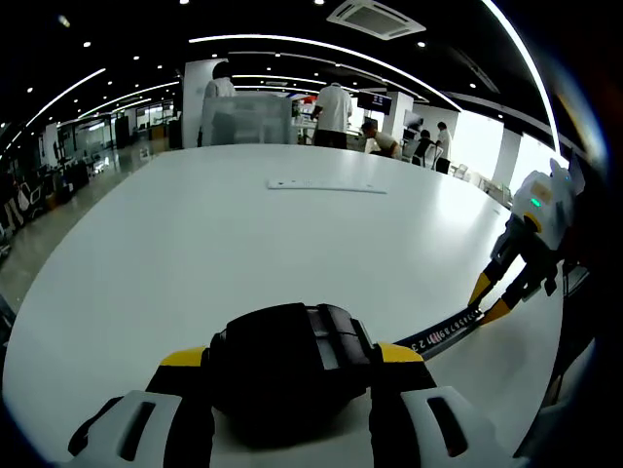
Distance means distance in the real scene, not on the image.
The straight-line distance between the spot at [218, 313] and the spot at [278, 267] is 8.4 cm.
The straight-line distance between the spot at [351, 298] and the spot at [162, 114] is 645.6 cm.
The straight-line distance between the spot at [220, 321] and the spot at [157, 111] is 651.4 cm.
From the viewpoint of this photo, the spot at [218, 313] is 16.8 cm away.
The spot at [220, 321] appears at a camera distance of 16.1 cm.
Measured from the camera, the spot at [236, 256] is 23.0 cm away.
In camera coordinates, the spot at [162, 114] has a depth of 382.9 cm.
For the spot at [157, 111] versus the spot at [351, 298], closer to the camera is the spot at [351, 298].
